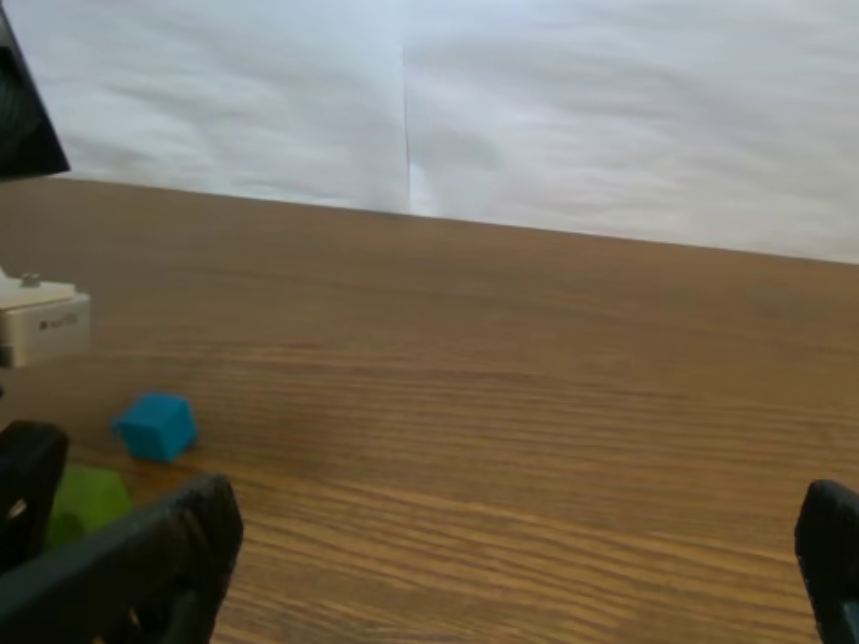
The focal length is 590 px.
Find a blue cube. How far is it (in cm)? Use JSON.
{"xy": [153, 428], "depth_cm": 32.1}
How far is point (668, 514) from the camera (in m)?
0.32
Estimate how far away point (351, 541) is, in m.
0.29
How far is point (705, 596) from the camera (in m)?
0.28
